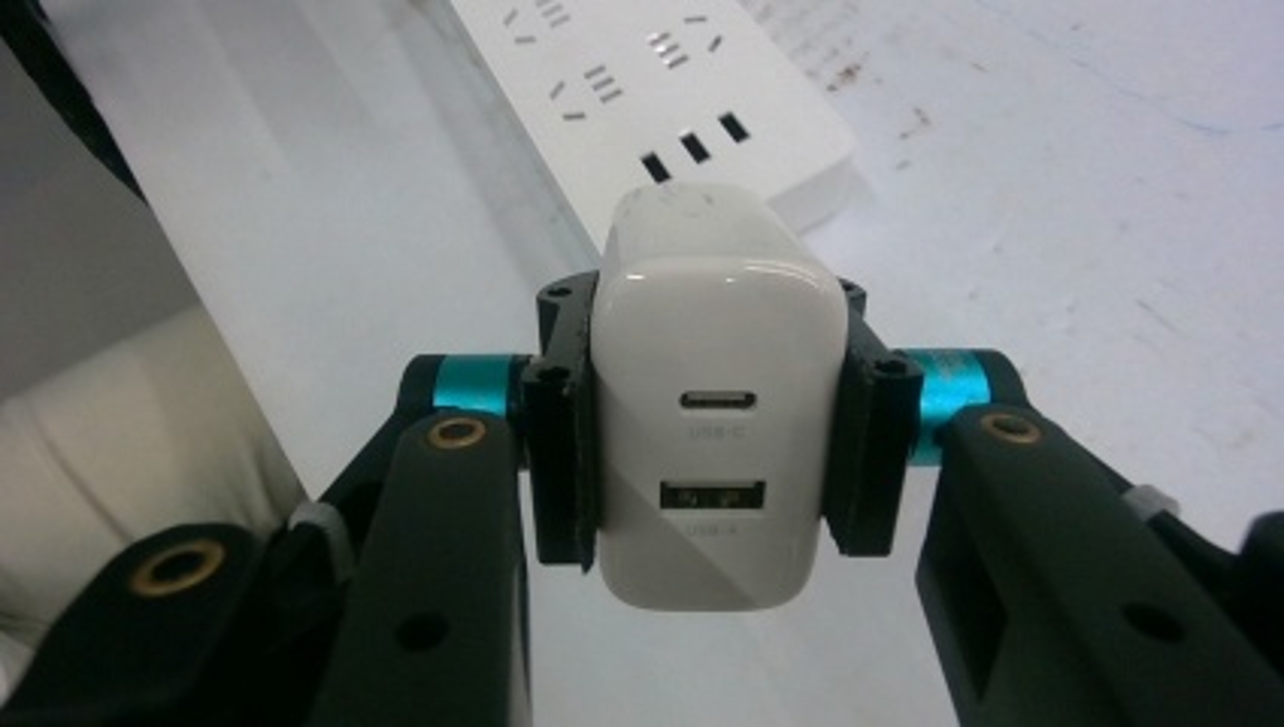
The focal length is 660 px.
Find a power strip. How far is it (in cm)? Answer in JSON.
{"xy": [658, 95], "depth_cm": 21.6}
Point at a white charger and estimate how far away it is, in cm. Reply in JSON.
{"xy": [719, 304], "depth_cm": 8.4}
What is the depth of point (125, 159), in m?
0.284
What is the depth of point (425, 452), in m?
0.072
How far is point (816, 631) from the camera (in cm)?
17.9
